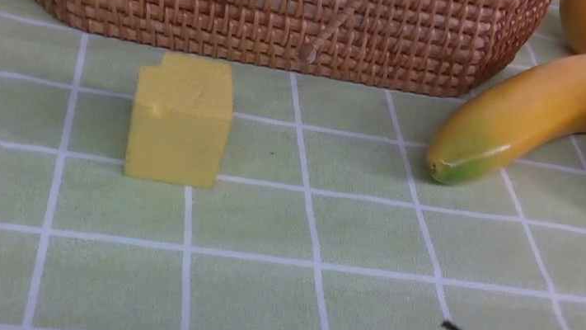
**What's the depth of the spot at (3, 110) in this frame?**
The spot at (3, 110) sits about 281 mm away.

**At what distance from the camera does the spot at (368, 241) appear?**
It's roughly 297 mm from the lens.

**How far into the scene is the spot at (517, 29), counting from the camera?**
The depth is 344 mm.

